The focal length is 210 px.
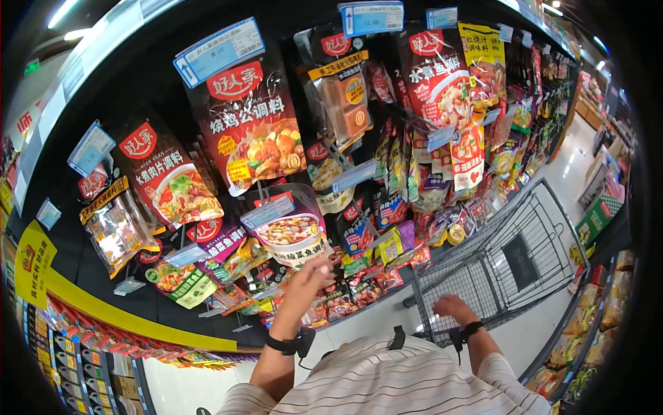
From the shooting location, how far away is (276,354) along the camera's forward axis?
33.0 cm

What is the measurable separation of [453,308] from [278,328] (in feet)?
1.544

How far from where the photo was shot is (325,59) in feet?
0.921

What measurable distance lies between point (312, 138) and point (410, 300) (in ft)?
3.851

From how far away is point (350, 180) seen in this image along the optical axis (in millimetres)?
353

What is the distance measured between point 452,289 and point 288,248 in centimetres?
90.1

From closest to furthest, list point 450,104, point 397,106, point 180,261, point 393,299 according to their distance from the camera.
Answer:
1. point 180,261
2. point 450,104
3. point 397,106
4. point 393,299

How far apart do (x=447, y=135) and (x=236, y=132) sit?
0.409 m

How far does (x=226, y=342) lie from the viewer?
0.665 metres

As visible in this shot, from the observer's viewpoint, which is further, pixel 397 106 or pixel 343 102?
pixel 397 106

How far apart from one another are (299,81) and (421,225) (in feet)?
2.964

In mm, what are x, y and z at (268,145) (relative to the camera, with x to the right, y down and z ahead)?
(-86, -101, 342)

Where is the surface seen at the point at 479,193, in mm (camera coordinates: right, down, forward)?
(1111, -83, 1167)

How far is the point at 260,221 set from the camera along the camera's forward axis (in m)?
0.339

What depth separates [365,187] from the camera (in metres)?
0.730

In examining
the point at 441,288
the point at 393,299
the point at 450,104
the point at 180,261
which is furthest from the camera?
the point at 393,299

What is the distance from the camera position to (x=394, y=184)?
0.614 metres

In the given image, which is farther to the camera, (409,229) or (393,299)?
(393,299)

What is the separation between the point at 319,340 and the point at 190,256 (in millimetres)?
1350

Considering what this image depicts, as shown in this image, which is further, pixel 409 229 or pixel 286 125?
pixel 409 229

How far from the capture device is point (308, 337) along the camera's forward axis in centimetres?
38.0

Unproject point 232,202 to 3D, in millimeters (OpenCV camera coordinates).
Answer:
(-197, -9, 455)

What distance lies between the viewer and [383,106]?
1.597ft
